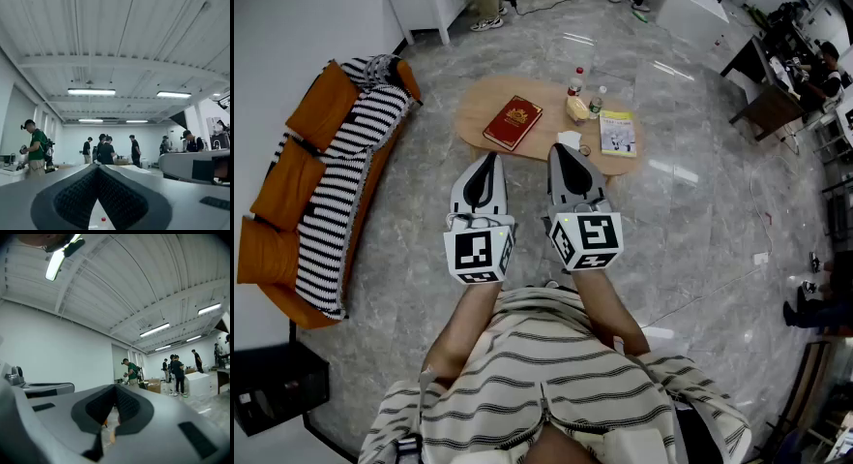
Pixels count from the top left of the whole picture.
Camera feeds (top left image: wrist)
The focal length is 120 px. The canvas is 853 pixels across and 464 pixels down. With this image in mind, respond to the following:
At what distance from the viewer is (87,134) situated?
5.363 metres

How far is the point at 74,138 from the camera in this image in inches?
203.52

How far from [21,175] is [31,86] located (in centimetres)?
220.6

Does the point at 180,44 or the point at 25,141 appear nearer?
the point at 180,44

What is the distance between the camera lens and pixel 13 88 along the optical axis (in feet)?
6.358

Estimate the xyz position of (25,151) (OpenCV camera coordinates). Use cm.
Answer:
(-147.8, 65.2, 156.1)

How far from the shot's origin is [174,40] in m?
1.782

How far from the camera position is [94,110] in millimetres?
4990

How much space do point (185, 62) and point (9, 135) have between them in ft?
13.727

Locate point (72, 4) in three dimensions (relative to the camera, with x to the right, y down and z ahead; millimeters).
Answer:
(-477, -1400, 1040)

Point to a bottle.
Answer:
[103, 224]

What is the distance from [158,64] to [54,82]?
8.184ft

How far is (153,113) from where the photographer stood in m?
5.537

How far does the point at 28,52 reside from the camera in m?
1.632

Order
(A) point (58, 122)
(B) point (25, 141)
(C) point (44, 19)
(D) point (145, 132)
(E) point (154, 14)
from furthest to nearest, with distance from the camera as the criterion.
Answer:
(D) point (145, 132) → (A) point (58, 122) → (B) point (25, 141) → (E) point (154, 14) → (C) point (44, 19)

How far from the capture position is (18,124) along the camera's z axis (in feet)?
7.204

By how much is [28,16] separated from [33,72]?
1460mm

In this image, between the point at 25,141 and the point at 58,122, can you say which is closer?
the point at 25,141
